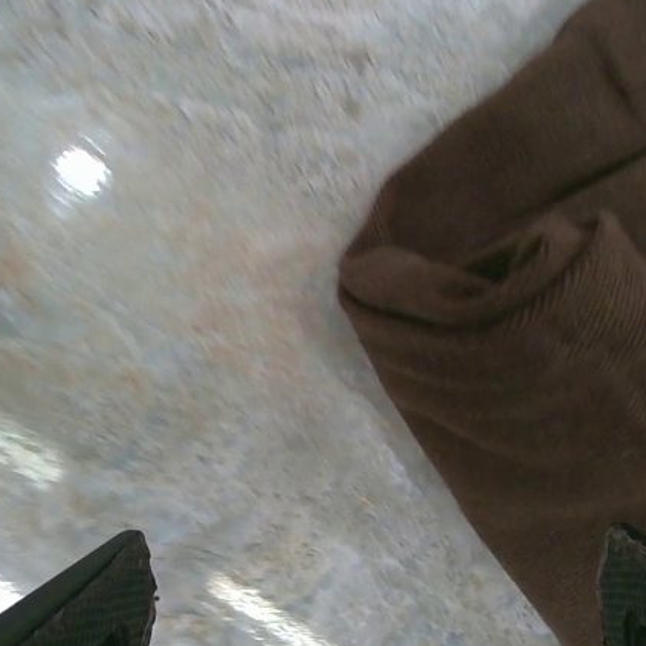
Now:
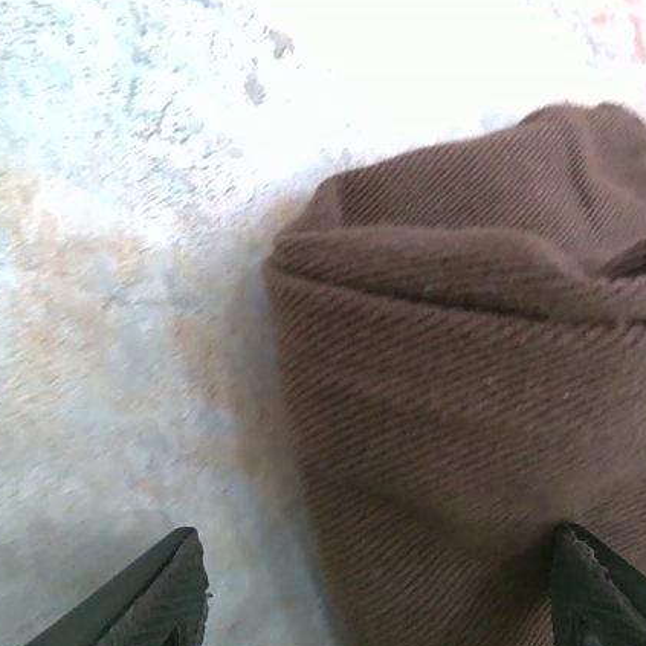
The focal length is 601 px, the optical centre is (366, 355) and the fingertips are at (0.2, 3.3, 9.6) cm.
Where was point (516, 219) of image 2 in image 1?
[552, 147]
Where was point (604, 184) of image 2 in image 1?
[643, 70]
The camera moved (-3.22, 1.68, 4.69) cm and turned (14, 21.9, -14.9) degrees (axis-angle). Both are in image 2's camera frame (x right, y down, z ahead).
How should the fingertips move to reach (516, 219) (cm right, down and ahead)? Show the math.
Match in image 1: (552, 147)
Lens distortion: small
Corrected for the turn = (552, 147) rotated by (-14, -21.9, 14.9) degrees = (339, 328)
Parallax in x = 339 − 516 = -177 px
Pixels from centre = 339 − 366 = -27 px
Depth = (focal length × move right − pixels from centre × move ahead) / parallax = (601 × (-3.22) − (-27) × 4.69) / (-177) = (-1935.22 − (-126.63)) / (-177) = -1808.59 / (-177) = 10.2 cm
Right of the camera = (x − centre x) × depth / focal length = (516 − 366) × 10.2 / 601 = 2.5 cm
Down from the camera = (y − centre y) × depth / focal length = (219 − 355) × 10.2 / 601 = -2.3 cm
From the fingertips = (right, down, depth) − fingertips = (2.5, -2.3, 10.2) − (0.2, 3.3, 9.6) = (2.3, -5.6, 0.6) cm
Would closing now pinch that exact spot? no
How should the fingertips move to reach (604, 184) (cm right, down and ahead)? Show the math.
Match in image 1: (643, 70)
Lens distortion: small
Corrected for the turn = (643, 70) rotated by (-14, -21.9, 14.9) degrees = (423, 292)
Parallax in x = 423 − 604 = -181 px
Pixels from centre = 423 − 366 = 57 px
Depth = (focal length × move right − pixels from centre × move ahead) / parallax = (601 × (-3.22) − 57 × 4.69) / (-181) = (-1935.22 − 267.33) / (-181) = -2202.55 / (-181) = 12.2 cm
Right of the camera = (x − centre x) × depth / focal length = (604 − 366) × 12.2 / 601 = 4.8 cm
Down from the camera = (y − centre y) × depth / focal length = (184 − 355) × 12.2 / 601 = -3.5 cm
From the fingertips = (right, down, depth) − fingertips = (4.8, -3.5, 12.2) − (0.2, 3.3, 9.6) = (4.6, -6.8, 2.6) cm
Would closing now pinch that exact spot? no
